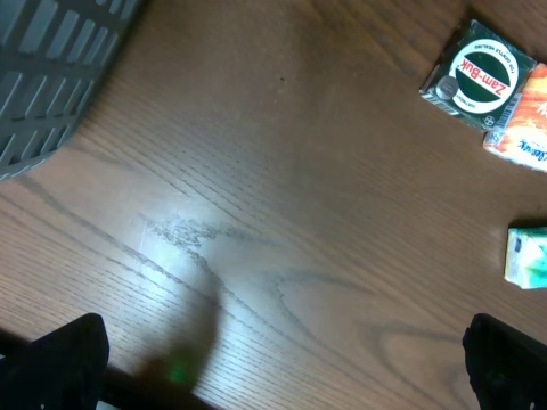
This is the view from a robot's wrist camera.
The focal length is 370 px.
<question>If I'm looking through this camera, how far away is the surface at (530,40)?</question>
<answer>0.301 metres</answer>
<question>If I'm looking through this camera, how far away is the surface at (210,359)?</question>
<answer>0.365 metres</answer>
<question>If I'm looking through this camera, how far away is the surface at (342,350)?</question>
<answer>0.363 metres</answer>
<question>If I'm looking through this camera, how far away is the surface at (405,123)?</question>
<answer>0.315 metres</answer>
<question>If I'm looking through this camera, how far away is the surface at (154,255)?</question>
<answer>0.340 metres</answer>
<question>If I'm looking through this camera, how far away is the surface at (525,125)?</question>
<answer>0.288 metres</answer>
